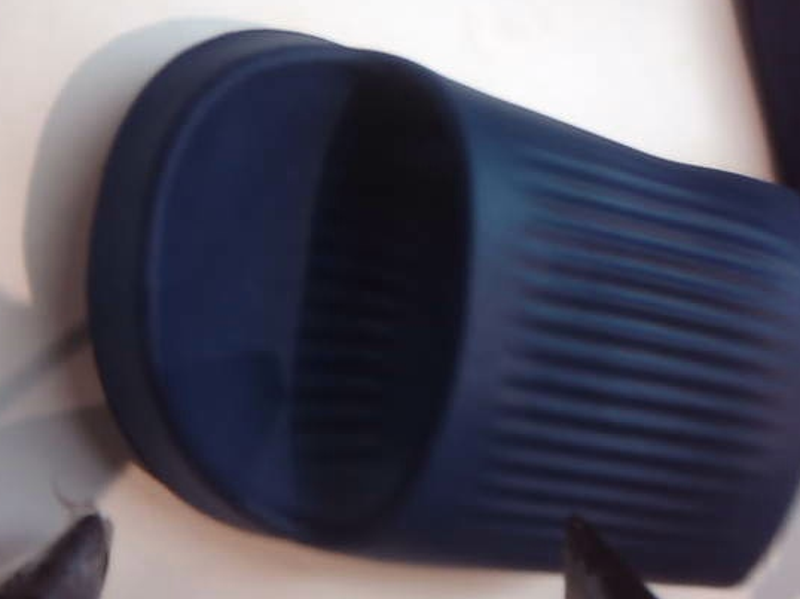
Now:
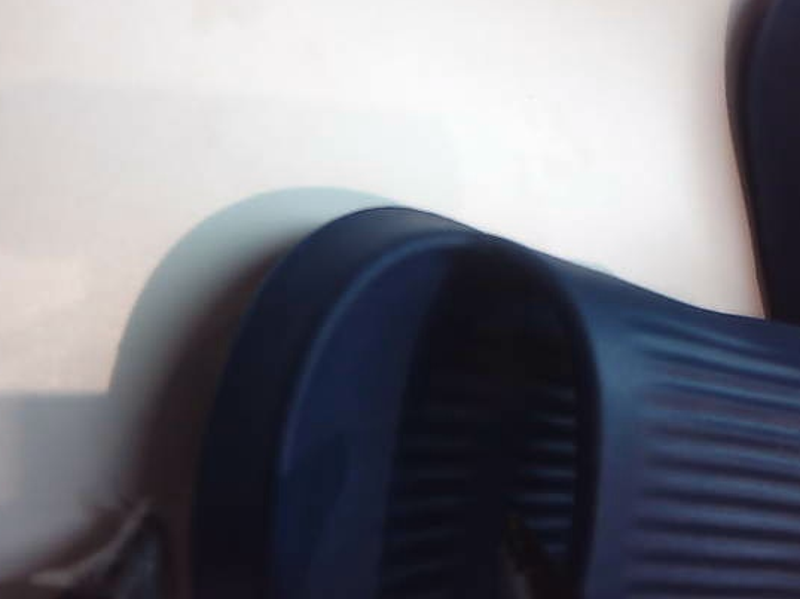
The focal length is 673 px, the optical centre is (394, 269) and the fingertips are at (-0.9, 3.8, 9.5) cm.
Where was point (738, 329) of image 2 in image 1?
[664, 173]
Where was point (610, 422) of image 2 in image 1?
[484, 244]
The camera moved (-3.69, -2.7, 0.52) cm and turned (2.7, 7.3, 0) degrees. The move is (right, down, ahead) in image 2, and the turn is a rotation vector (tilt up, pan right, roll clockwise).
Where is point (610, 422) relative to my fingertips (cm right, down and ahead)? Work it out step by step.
Match in image 1: (484, 244)
Lens distortion: small
Corrected for the turn = (484, 244) rotated by (-2.7, -7.3, 0) degrees = (398, 276)
Parallax in x = 398 - 610 = -212 px
Pixels from centre = 398 - 394 = 4 px
Depth = (focal length * move right - pixels from centre * move ahead) / parallax = (673 * (-3.69) - 4 * 0.52) / (-212) = (-2483.37 - 2.08) / (-212) = -2485.45 / (-212) = 11.7 cm
Right of the camera = (x - centre x) * depth / focal length = (610 - 394) * 11.7 / 673 = 3.8 cm
Down from the camera = (y - centre y) * depth / focal length = (422 - 269) * 11.7 / 673 = 2.7 cm
Offset = (right, down, depth) - fingertips = (3.8, 2.7, 11.7) - (-0.9, 3.8, 9.5) = (4.7, -1.1, 2.2) cm
If I closed now, would that point be between the fingertips? no
